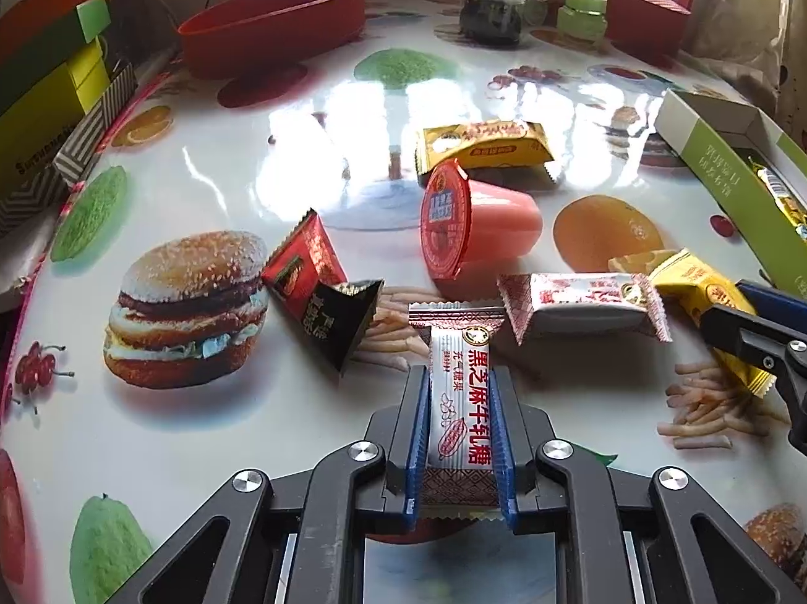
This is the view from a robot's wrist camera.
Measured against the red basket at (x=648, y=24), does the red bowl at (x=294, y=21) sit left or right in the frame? left
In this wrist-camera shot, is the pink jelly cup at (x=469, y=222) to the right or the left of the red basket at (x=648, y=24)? left
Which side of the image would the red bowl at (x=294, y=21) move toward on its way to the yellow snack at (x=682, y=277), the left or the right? right
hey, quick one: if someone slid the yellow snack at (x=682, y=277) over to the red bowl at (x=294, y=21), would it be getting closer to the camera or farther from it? farther
